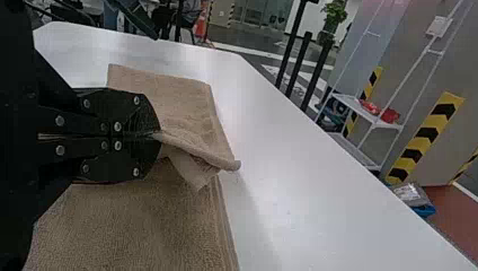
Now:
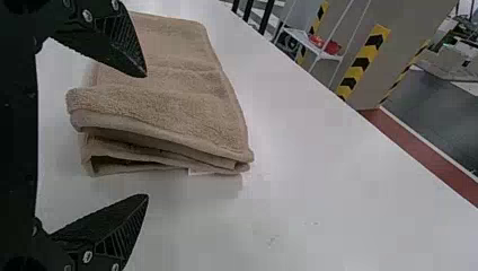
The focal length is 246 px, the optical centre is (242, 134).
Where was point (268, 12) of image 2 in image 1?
[317, 77]
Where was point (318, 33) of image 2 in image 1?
[371, 99]
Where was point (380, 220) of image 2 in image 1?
out of view
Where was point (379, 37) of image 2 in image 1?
[449, 106]
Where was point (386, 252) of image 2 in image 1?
out of view
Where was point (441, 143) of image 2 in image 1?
out of view
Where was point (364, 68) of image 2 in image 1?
[432, 139]
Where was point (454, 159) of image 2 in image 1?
out of view
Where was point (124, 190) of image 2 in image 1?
out of view
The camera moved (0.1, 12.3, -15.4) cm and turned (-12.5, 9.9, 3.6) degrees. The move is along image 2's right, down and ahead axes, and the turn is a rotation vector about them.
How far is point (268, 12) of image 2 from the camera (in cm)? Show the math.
In image 1: (317, 77)
Lens distortion: small
Corrected for the turn = (317, 77) rotated by (12.5, -9.9, -3.6) degrees = (271, 16)
Parallax in y = 16 - 12 = 4 px, too small to triangulate
Depth by eye ≈ 230.0 cm
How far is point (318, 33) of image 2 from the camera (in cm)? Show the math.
In image 1: (371, 99)
Lens distortion: small
Corrected for the turn = (371, 99) rotated by (12.5, -9.9, -3.6) degrees = (322, 39)
Parallax in y = 39 - 33 = 6 px, too small to triangulate
Depth by eye ≈ 240.0 cm
